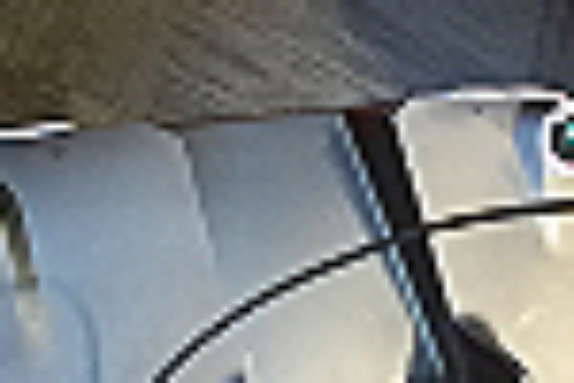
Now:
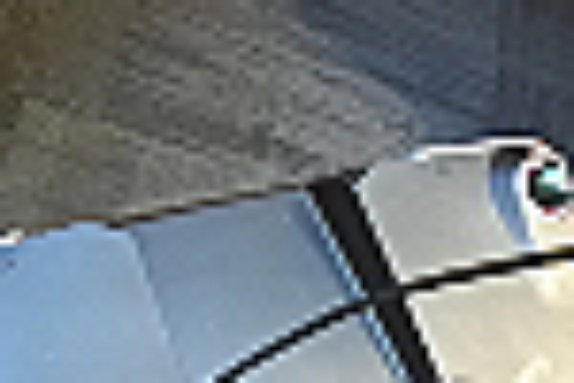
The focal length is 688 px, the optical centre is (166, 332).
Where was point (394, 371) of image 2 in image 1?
[407, 302]
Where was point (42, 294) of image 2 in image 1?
[93, 186]
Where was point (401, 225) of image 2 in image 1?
[433, 163]
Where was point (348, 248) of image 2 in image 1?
[378, 182]
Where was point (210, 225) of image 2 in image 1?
[253, 139]
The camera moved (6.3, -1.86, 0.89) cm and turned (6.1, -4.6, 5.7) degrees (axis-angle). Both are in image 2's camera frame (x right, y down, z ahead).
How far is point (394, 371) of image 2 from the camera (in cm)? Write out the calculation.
Same point in image 1: (407, 302)
Lens distortion: small
With the camera's turn undone = (407, 302) rotated by (-6.1, 4.6, -5.7) degrees = (470, 348)
Disparity in x = 470 − 394 = 76 px
Pixels from centre = 470 − 166 = 304 px
Depth = (focal length × move right − pixels from centre × move ahead) ÷ disparity = (688 × 6.3 − 304 × 0.89) ÷ 76 = (4334.4 − 270.56) ÷ 76 = 4063.84 ÷ 76 = 53.5 cm
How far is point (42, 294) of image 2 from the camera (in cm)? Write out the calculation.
Same point in image 1: (93, 186)
Lens distortion: small
With the camera's turn undone = (93, 186) rotated by (-6.1, 4.6, -5.7) degrees = (139, 267)
Disparity in x = 139 − 42 = 97 px
Pixels from centre = 139 − 166 = -27 px
Depth = (focal length × move right − pixels from centre × move ahead) ÷ disparity = (688 × 6.3 − (-27) × 0.89) ÷ 97 = (4334.4 − (-24.03)) ÷ 97 = 4358.43 ÷ 97 = 44.9 cm
